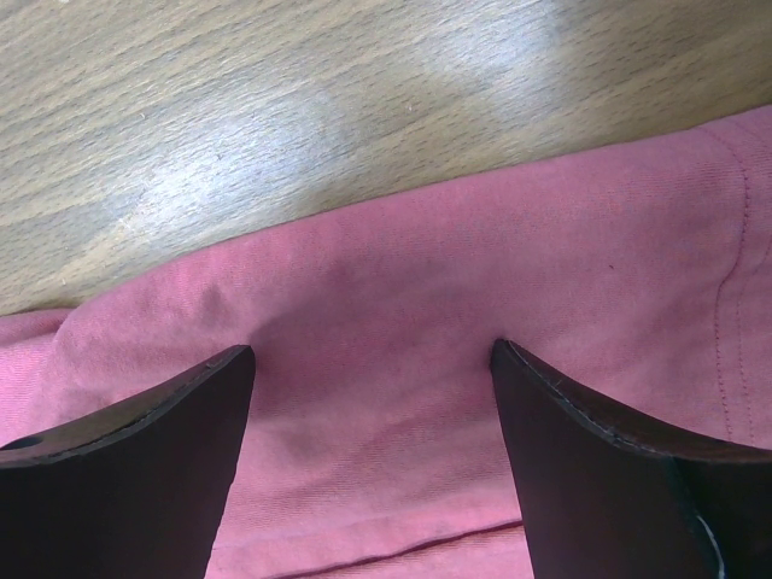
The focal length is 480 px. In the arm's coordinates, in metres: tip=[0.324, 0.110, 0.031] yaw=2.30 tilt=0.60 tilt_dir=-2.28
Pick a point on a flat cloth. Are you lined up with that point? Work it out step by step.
Flat cloth: at (375, 411)
Where the gripper would land if lowered vertically: (371, 354)
Error right in the picture ≈ 0.001 m
Error up in the picture ≈ -0.020 m
Picture right, in the arm's axes = (cos(yaw), sin(yaw)) = (cos(2.30), sin(2.30)) = (-0.666, 0.746)
Picture up, in the arm's axes = (-sin(yaw), cos(yaw)) = (-0.746, -0.666)
Move = error right * picture right + error up * picture up = 0.001 * (-0.666, 0.746) + (-0.020) * (-0.746, -0.666) = (0.014, 0.014) m
New position = tip + move = (0.324, 0.110) + (0.014, 0.014) = (0.338, 0.124) m
Length of the move = sqrt(0.014^2 + 0.014^2) = 0.01980 m
Lined up (within 0.02 m)? 0.01980 < 0.02, so yes
